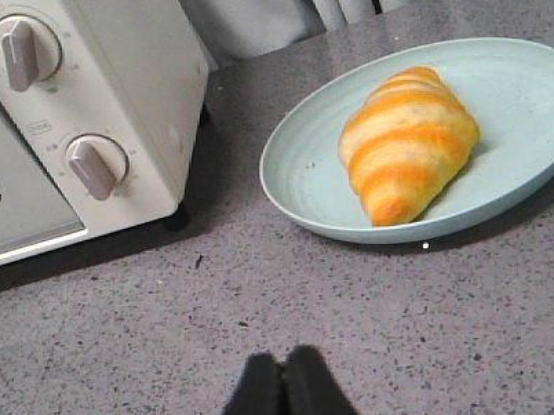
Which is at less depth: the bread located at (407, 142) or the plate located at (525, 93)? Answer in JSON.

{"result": "bread"}

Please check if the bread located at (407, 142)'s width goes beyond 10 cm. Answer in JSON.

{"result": false}

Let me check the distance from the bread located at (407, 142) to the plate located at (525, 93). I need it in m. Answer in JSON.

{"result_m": 0.109}

